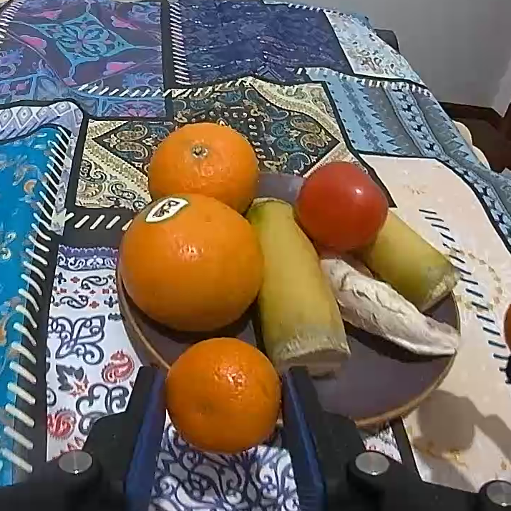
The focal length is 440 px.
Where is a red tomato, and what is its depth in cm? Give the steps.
Location: (341, 207)
Edge pixels: (308, 175), (373, 239)
Apparent span = √((373 - 308)² + (239 - 175)²) = 91 px
True span ≈ 4.8 cm
Depth = focal length · true span / apparent span = 440 · 4.8 / 91 = 23.2 cm
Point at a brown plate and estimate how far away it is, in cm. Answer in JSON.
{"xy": [381, 382], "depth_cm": 20.2}
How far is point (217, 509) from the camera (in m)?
0.166
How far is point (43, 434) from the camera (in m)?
0.167
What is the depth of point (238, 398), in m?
0.112
